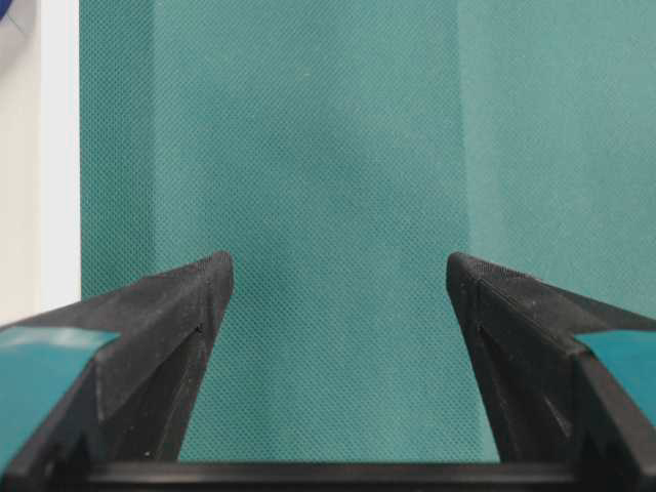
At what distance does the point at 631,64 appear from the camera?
0.797 feet

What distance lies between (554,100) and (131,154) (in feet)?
0.496

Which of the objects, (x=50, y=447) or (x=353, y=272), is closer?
(x=50, y=447)

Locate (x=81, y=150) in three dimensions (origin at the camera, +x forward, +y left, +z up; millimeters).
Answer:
(227, 85, 32)

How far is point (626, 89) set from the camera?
0.241 meters

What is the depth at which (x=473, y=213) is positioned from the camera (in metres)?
0.231

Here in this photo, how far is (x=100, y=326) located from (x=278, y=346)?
0.389ft

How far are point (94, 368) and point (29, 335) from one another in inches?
0.62

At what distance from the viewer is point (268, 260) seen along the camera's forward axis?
0.225 meters

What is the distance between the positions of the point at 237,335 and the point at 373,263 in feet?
0.172

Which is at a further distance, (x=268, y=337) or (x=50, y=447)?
(x=268, y=337)

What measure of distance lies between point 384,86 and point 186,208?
8.3 cm

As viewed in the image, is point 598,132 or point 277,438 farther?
point 598,132

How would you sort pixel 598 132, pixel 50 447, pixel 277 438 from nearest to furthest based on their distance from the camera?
pixel 50 447
pixel 277 438
pixel 598 132

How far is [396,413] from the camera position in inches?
8.65

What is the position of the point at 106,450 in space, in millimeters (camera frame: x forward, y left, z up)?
(95, 32, -30)

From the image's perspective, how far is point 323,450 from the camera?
0.712 feet

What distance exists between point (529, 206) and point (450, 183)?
0.029 metres

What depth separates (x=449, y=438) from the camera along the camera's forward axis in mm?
219

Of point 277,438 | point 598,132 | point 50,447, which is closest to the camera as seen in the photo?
point 50,447

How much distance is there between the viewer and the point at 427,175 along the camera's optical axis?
0.763 ft

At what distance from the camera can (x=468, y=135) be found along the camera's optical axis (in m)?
0.235

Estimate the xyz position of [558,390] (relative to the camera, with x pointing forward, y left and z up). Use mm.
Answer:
(106, -37, -24)
